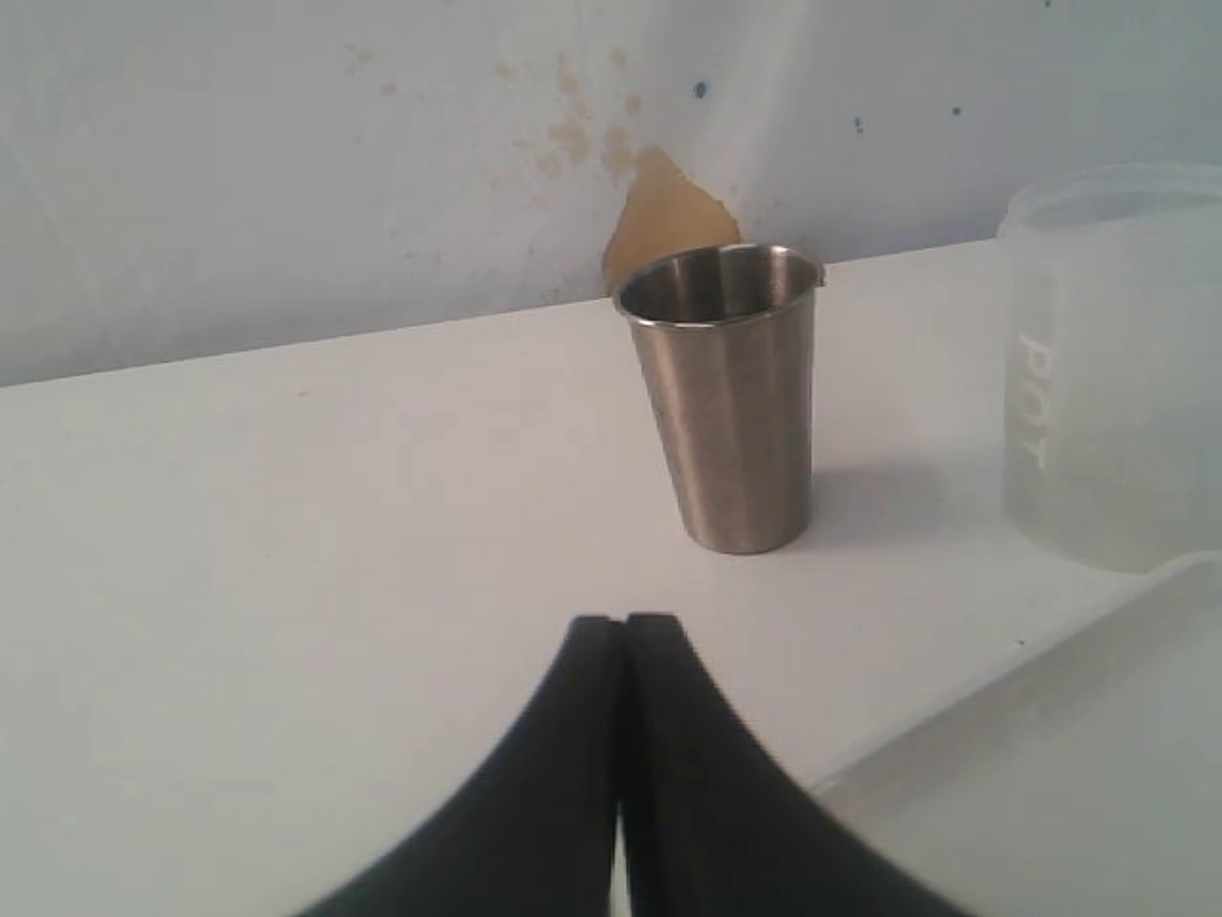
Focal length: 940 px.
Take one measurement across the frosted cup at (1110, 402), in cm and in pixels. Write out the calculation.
Actual size: about 16.9 cm
Edges: (1110, 167), (1110, 568)
Size in pixels = 568 - 167 = 401 px
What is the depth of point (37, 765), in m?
0.40
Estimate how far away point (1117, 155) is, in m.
0.73
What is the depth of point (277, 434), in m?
0.63
